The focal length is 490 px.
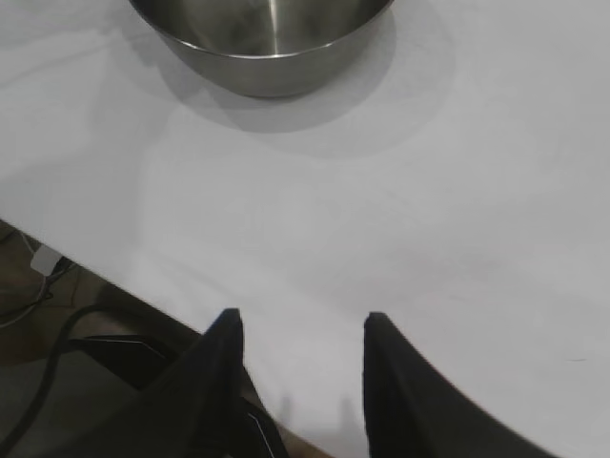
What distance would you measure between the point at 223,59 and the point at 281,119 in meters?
0.070

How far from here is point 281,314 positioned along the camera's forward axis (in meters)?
0.273

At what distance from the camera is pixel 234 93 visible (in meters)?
0.336

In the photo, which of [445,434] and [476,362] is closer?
[445,434]

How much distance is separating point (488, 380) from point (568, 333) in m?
0.053

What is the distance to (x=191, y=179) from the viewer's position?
30.9 centimetres

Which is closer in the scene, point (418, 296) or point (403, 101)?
point (418, 296)

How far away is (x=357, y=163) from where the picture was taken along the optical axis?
12.35 inches

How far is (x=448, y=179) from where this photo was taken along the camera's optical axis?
12.15 inches

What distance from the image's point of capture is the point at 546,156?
0.316 m

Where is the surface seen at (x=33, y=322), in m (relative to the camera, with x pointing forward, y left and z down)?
(0.767, 0.425, 0.161)

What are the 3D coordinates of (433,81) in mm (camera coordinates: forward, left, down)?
(341, -87, -95)

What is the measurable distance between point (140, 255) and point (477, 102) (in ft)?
0.787

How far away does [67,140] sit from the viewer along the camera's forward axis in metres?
0.321

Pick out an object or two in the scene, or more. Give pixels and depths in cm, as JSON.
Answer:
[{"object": "container", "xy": [262, 43], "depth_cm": 35.0}]

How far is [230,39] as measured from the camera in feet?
1.152

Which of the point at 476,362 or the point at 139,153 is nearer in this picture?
the point at 476,362

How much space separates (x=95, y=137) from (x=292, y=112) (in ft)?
0.425
